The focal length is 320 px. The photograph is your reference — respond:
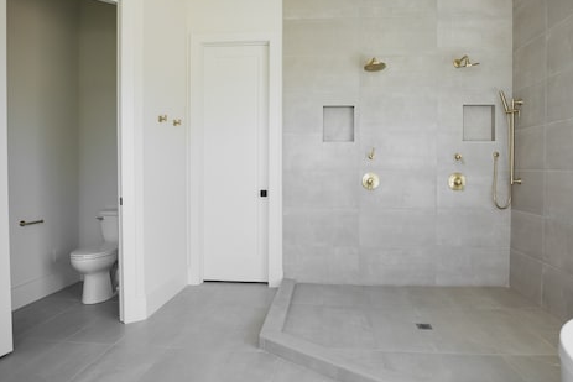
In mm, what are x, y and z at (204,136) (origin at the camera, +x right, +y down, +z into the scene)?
(-742, -512, 2946)

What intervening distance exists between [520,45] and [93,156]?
3851mm

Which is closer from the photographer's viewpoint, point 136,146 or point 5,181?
point 5,181

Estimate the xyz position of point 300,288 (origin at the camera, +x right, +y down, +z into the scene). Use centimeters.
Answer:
(13, 82, 274)

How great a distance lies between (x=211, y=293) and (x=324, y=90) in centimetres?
199

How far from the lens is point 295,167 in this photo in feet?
9.15

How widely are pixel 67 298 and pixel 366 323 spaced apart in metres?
2.35

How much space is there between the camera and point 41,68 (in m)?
2.69

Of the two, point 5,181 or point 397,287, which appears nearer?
point 5,181

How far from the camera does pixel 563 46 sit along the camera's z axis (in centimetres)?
194

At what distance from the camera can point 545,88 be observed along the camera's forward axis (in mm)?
2137

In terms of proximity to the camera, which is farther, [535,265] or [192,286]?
[192,286]

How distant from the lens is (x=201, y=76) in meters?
2.88

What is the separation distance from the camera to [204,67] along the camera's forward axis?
2895 mm

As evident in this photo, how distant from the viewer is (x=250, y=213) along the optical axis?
2974mm

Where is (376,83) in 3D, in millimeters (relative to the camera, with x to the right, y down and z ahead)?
(785, -932, 2640)

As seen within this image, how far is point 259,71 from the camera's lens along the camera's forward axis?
9.34 feet

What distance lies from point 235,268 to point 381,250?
1.34m

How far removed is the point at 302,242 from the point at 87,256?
165cm

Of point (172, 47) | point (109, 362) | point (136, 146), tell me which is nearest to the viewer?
point (109, 362)

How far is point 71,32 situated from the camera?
115 inches

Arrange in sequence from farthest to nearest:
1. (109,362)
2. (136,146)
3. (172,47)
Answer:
(172,47), (136,146), (109,362)

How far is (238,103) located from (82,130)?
1.50 meters
